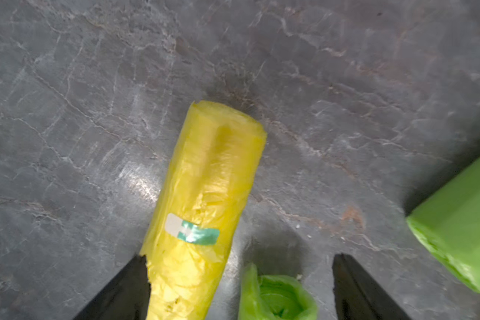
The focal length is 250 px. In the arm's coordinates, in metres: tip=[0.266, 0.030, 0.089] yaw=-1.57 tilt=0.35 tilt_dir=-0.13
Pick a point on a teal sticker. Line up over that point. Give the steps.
Teal sticker: at (183, 229)
Going straight down, the gripper lands at: (234, 220)
Offset right in the picture ≈ -0.027 m
Offset up in the picture ≈ -0.002 m
Picture right, in the arm's axes = (cos(yaw), sin(yaw)) = (cos(-1.57), sin(-1.57)) = (0.001, -1.000)
Picture up, in the arm's axes = (-sin(yaw), cos(yaw)) = (1.000, 0.001)
Move = offset right × picture right + offset up × picture up = -0.027 × (0.001, -1.000) + (-0.002) × (1.000, 0.001) = (-0.002, 0.027) m
New position = tip + move = (0.266, 0.030) + (-0.002, 0.027) = (0.264, 0.057) m
Distance to move = √((-0.002)² + 0.027²) = 0.027 m
Lined up before moving (within 0.02 m)? 0.027 ≥ 0.02, so no
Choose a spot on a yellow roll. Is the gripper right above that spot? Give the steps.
Yellow roll: at (223, 138)
Going straight down, the gripper lands at: (234, 220)
Offset right in the picture ≈ -0.005 m
Offset up in the picture ≈ 0.043 m
Picture right, in the arm's axes = (cos(yaw), sin(yaw)) = (cos(-1.57), sin(-1.57)) = (0.001, -1.000)
Picture up, in the arm's axes = (-sin(yaw), cos(yaw)) = (1.000, 0.001)
Move = offset right × picture right + offset up × picture up = -0.005 × (0.001, -1.000) + 0.043 × (1.000, 0.001) = (0.043, 0.005) m
New position = tip + move = (0.266, 0.030) + (0.043, 0.005) = (0.309, 0.035) m
Distance to move = √(0.043² + 0.005²) = 0.043 m
Lined up (within 0.02 m)? 0.043 ≥ 0.02, so no
